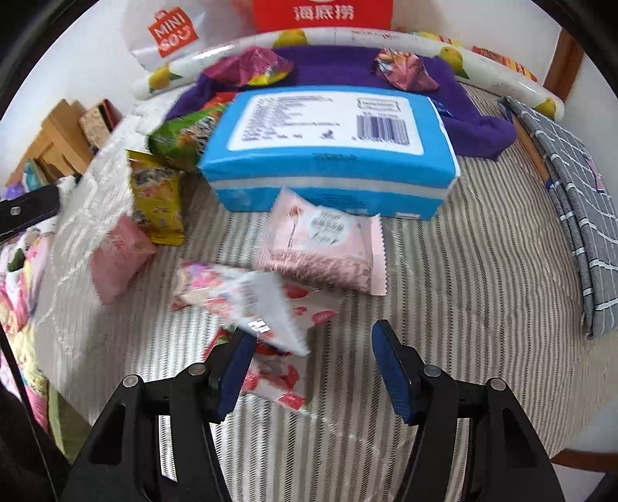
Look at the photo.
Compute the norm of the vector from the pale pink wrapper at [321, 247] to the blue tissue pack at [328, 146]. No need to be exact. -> 6 centimetres
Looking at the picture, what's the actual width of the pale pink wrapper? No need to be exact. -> 5 centimetres
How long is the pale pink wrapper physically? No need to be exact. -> 8 centimetres
